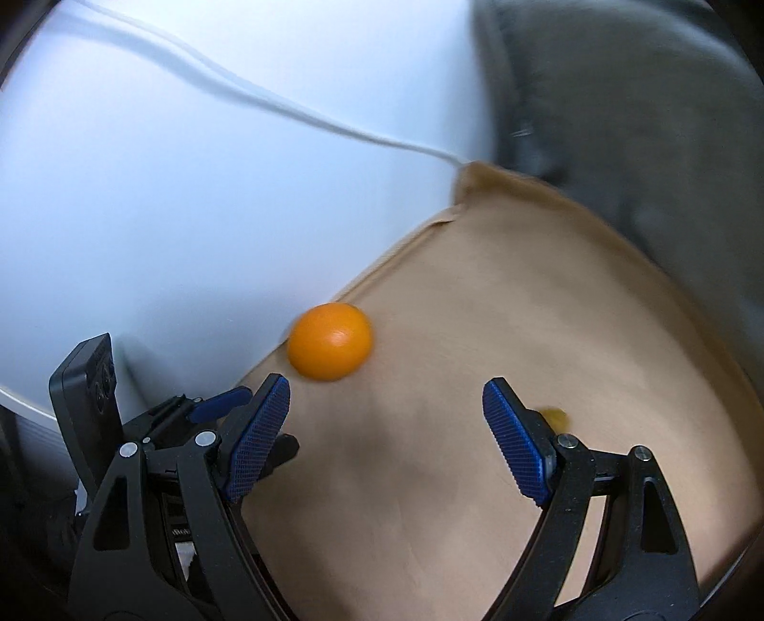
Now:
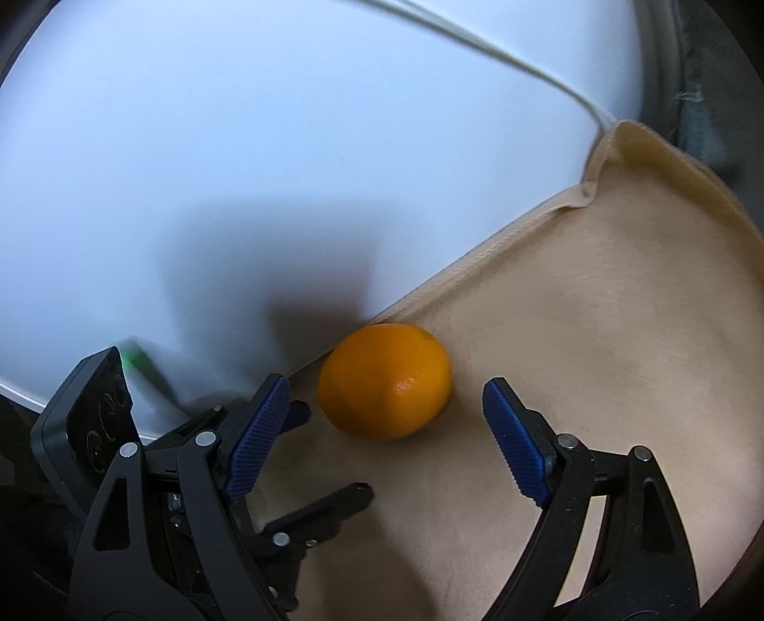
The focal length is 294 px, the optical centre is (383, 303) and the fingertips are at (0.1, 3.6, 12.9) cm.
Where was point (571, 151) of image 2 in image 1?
[438, 187]
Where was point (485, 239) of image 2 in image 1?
[387, 249]
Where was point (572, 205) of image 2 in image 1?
[443, 221]
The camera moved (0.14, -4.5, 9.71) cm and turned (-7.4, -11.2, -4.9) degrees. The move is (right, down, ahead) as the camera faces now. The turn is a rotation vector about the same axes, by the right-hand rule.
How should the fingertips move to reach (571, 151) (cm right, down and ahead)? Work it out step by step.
In image 1: (438, 187)
Lens distortion: too large to triangulate
Depth by eye ~ 12.4 cm
Right of the camera ~ 10.6 cm
Down from the camera ~ -8.5 cm
From the fingertips = (right, down, depth) - fingertips = (10.6, -8.5, 12.4) - (0.1, 3.6, 12.9) = (10.5, -12.1, -0.5) cm
Between the fingers? no
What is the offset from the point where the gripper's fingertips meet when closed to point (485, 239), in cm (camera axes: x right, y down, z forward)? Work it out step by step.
In image 1: (387, 249)
Lens distortion: too large to triangulate
Depth by eye ~ 16.0 cm
Right of the camera ~ 5.9 cm
Down from the camera ~ -3.7 cm
From the fingertips = (right, down, depth) - fingertips = (5.9, -3.7, 16.0) - (0.1, 3.6, 12.9) = (5.8, -7.3, 3.1) cm
Between the fingers? no
